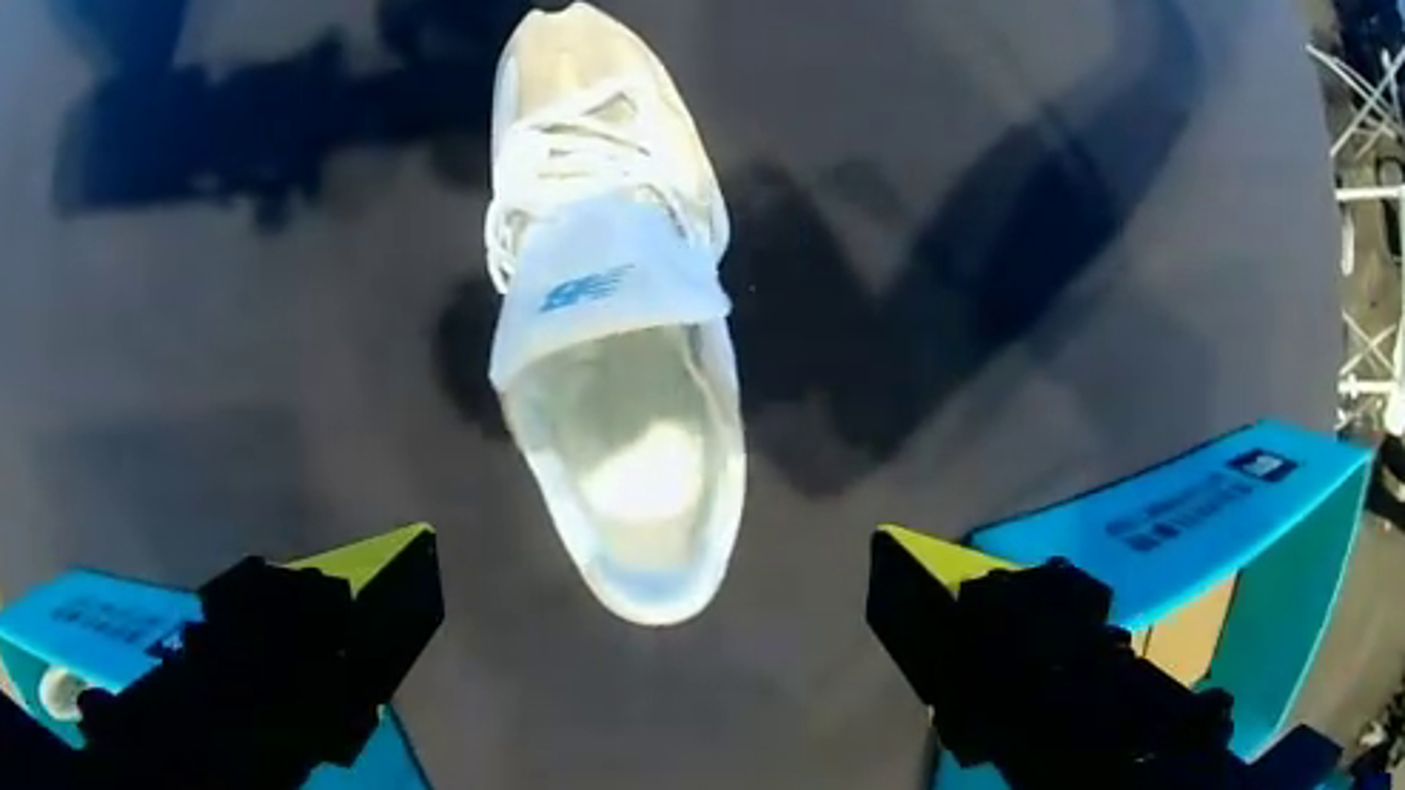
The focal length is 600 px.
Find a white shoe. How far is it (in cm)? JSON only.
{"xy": [617, 380], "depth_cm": 23.4}
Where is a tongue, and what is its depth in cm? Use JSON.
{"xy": [611, 266], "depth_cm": 17.4}
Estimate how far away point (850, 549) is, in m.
0.333
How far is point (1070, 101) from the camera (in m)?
0.320
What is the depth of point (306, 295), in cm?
31.8
